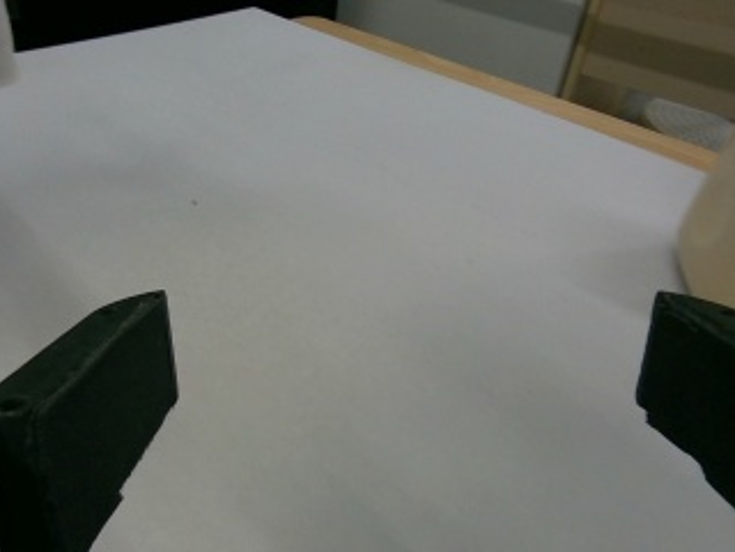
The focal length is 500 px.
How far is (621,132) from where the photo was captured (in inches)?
17.65

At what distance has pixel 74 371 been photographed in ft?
0.213

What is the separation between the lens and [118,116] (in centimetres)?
37.7

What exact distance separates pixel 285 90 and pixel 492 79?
0.229 meters

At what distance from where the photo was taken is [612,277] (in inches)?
10.58

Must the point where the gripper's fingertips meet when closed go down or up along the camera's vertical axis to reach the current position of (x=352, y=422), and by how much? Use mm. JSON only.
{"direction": "down", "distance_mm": 50}

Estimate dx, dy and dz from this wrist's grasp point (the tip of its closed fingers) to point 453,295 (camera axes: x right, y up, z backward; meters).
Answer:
(0.036, -0.003, -0.138)

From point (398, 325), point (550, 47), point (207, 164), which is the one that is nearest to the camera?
point (398, 325)

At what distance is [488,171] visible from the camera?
345 mm

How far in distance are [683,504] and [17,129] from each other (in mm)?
443

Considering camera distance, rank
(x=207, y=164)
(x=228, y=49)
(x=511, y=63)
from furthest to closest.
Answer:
(x=511, y=63) → (x=228, y=49) → (x=207, y=164)

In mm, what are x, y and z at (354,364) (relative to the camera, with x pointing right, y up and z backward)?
(-5, -38, -214)

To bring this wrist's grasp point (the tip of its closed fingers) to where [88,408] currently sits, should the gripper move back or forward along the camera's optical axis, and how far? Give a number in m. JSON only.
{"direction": "back", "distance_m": 0.046}

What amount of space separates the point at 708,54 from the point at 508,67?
48.5cm

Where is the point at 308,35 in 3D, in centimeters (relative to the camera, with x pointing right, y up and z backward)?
(-6.5, 26.7, -55.1)

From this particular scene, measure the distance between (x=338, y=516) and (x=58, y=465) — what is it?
12.3 centimetres

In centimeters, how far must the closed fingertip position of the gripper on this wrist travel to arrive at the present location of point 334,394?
10.1

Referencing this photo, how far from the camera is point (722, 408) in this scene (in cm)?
7.7

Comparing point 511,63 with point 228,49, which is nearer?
point 228,49

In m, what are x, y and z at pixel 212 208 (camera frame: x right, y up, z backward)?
(-0.092, 0.040, -0.294)

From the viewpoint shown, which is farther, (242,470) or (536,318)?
(536,318)

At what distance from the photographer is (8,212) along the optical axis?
0.279 m

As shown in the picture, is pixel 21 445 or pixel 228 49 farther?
pixel 228 49

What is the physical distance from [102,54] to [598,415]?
1.703ft

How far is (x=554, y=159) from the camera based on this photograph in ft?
1.193

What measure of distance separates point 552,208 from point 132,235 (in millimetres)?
250

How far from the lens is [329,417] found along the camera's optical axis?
0.635ft
